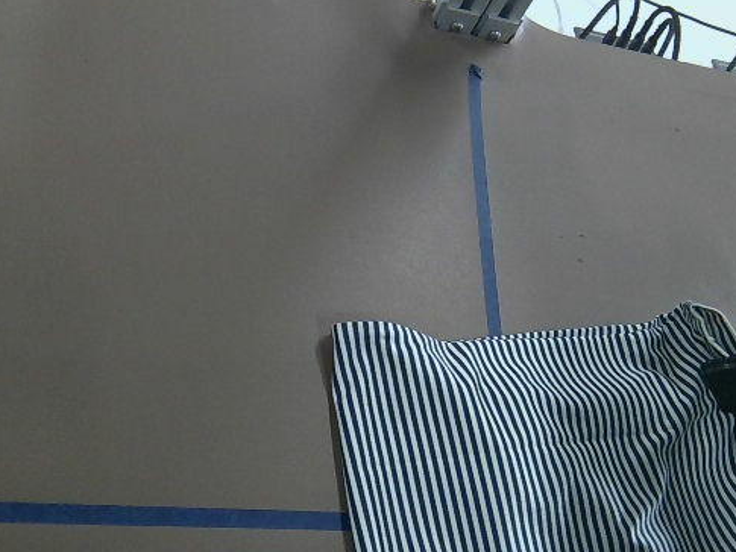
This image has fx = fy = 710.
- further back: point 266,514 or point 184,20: point 184,20
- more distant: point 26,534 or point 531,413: point 531,413
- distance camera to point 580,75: 23.5 in
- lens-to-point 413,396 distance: 16.8 in
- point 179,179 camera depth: 17.7 in
